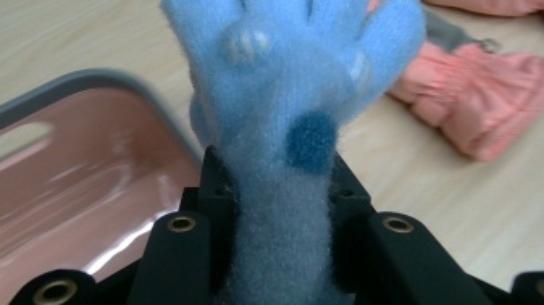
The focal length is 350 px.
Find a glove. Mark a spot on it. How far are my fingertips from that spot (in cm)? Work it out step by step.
Where the fingertips would meet: pixel (267, 170), depth ≈ 11.4 cm
Glove: pixel (475, 92), depth ≈ 23.9 cm
Forward = object depth - fingertip depth = 23.9 - 11.4 = 12.5 cm
Right of the fingertips ≈ 15.4 cm
Down from the fingertips ≈ -4.5 cm
Straight-line distance = √(forward² + right² + down²) = √(12.5² + 15.4² + (-4.5)²) = 20.3 cm
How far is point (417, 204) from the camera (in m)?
0.247
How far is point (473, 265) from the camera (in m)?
0.229
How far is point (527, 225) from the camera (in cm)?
24.3
